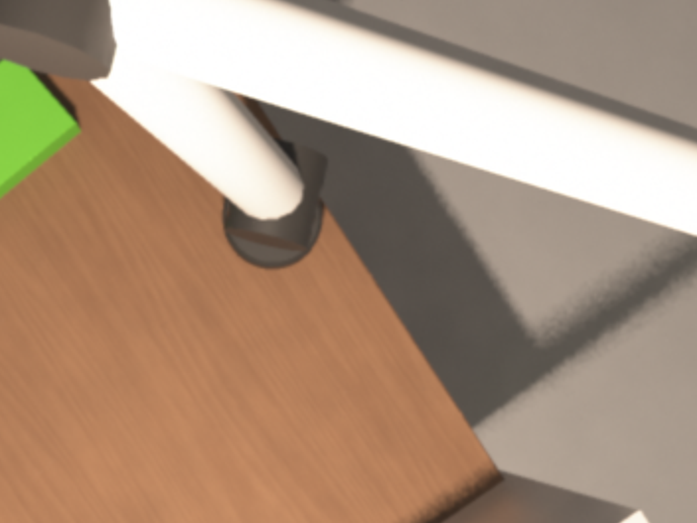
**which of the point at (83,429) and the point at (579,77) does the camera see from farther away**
point at (579,77)

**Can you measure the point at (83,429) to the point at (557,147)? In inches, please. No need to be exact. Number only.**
26

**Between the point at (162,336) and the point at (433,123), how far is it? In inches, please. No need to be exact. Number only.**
24

